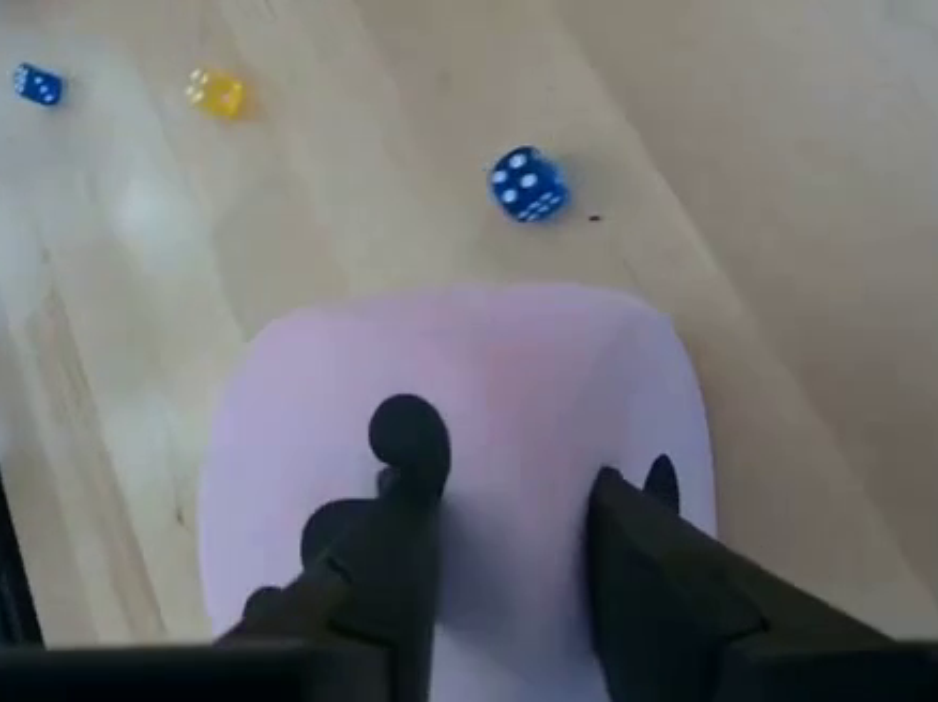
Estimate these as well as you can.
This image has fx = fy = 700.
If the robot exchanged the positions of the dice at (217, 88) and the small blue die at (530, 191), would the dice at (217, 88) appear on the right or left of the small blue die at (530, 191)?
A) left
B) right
B) right
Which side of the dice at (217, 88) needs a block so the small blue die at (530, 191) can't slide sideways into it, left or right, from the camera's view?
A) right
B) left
A) right
